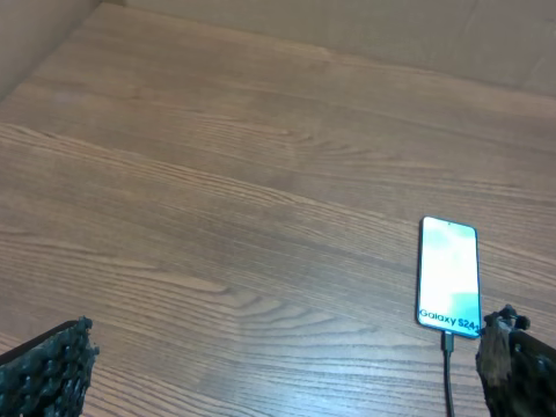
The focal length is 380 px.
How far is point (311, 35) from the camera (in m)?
0.744
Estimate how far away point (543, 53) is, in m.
0.663
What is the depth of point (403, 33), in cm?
69.7
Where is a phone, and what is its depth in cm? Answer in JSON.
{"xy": [450, 312], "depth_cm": 45.4}
